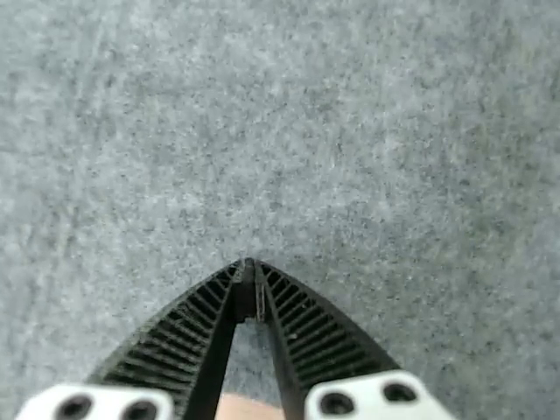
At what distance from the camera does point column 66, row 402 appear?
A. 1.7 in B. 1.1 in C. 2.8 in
C
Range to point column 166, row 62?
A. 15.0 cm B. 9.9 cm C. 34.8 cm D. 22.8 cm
A
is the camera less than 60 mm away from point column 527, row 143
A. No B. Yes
A
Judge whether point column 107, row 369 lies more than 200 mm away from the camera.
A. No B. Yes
A
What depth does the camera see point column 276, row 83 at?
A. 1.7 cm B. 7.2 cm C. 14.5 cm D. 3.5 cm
C
